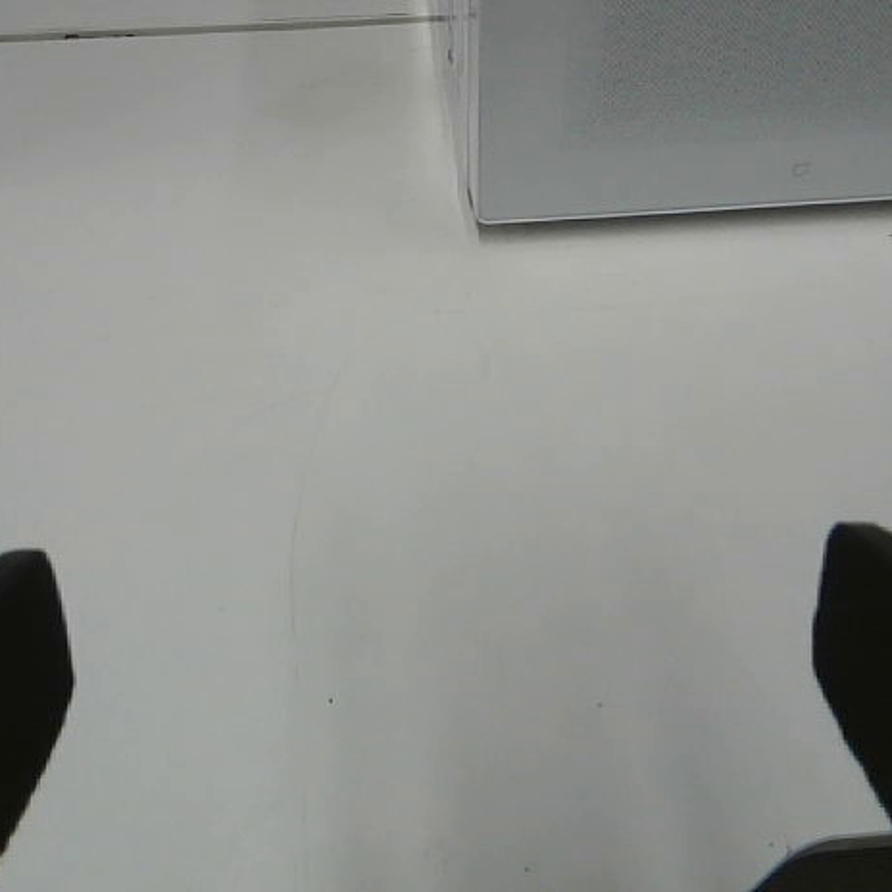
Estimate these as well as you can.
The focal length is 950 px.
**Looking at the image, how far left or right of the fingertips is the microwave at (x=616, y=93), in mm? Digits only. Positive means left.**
-90

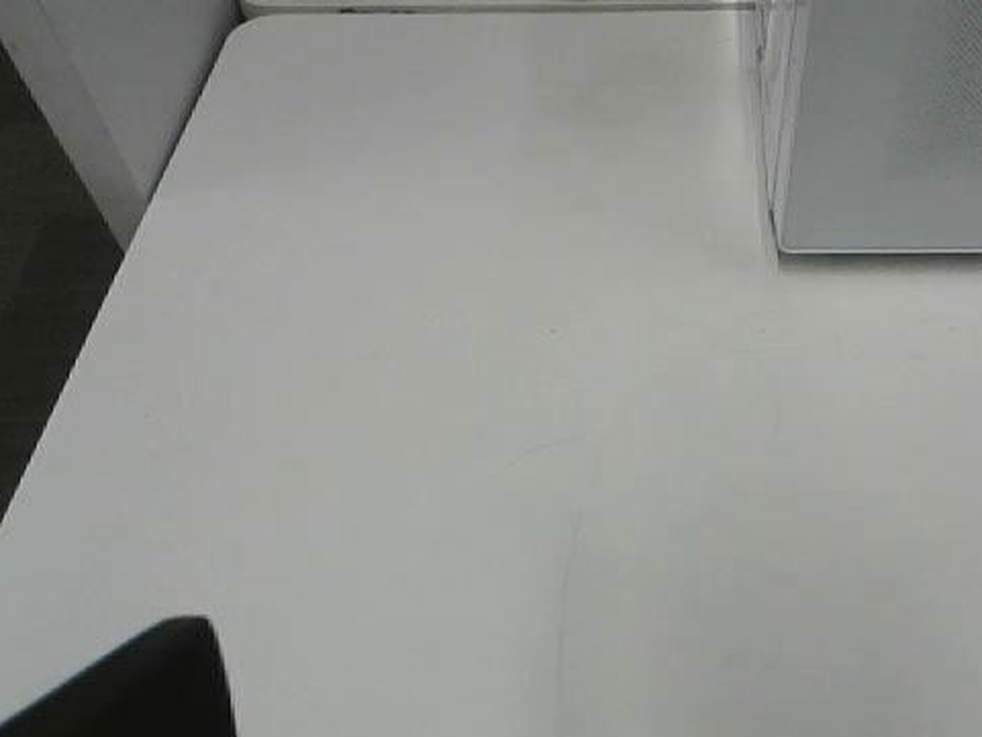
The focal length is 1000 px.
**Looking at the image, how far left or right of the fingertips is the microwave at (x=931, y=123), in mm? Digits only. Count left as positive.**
-136

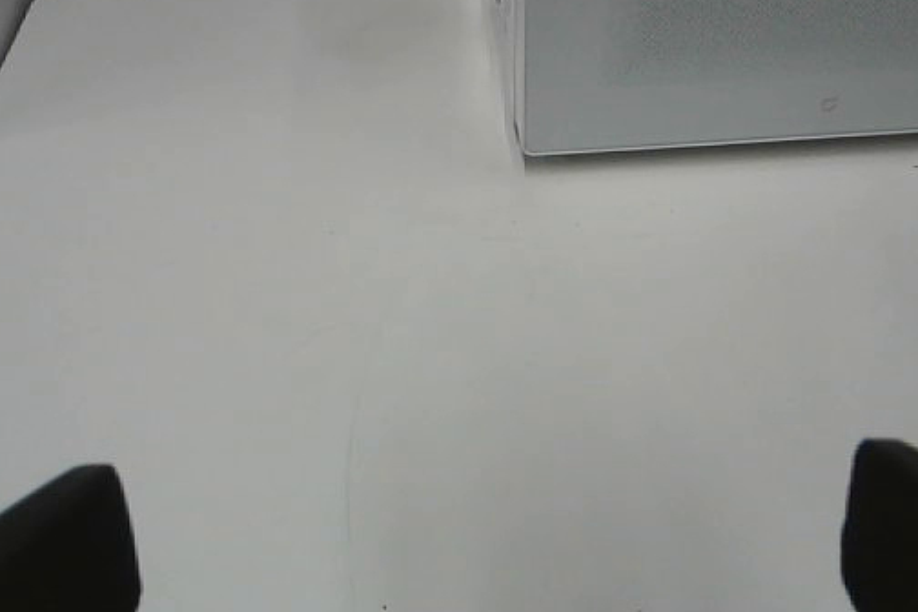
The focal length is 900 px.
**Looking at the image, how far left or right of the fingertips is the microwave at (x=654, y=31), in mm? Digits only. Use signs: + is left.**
-90

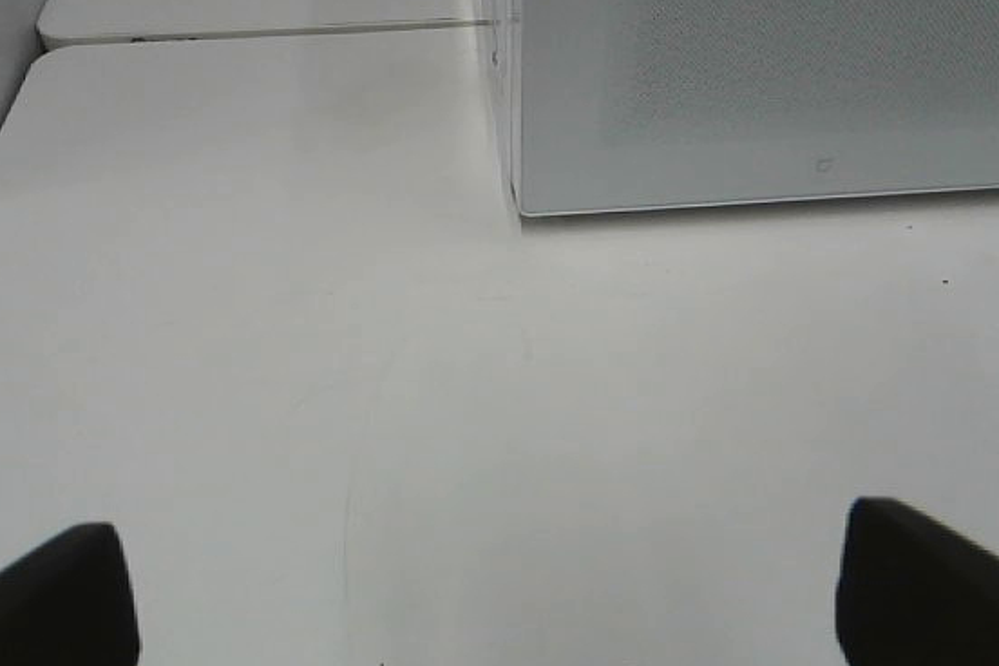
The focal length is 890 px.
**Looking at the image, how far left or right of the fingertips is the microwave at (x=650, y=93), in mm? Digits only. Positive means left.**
-90

